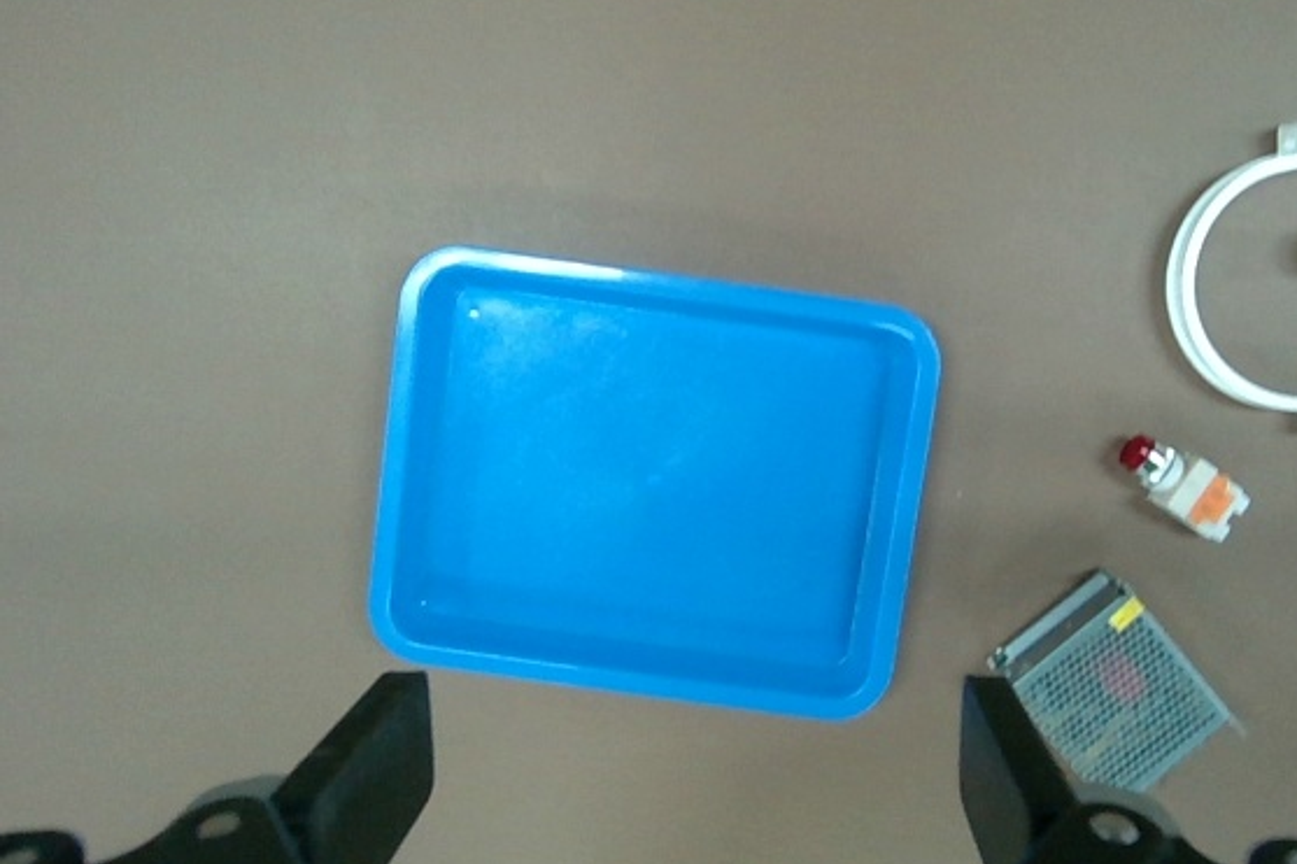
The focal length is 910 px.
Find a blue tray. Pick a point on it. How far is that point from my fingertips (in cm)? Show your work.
Where the fingertips would meet: at (695, 726), depth ~ 16.4 cm
Blue tray: at (655, 478), depth ~ 58.7 cm
Ahead = object depth - fingertip depth = 58.7 - 16.4 = 42.3 cm
Right of the fingertips ~ -5.3 cm
Down from the fingertips ~ -0.2 cm
Total distance = sqrt(ahead**2 + right**2 + down**2) = sqrt(42.3**2 + (-5.3)**2 + (-0.2)**2) = 42.6 cm
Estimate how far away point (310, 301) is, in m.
0.576
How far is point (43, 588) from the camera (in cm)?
58.7
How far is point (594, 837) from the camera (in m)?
0.607
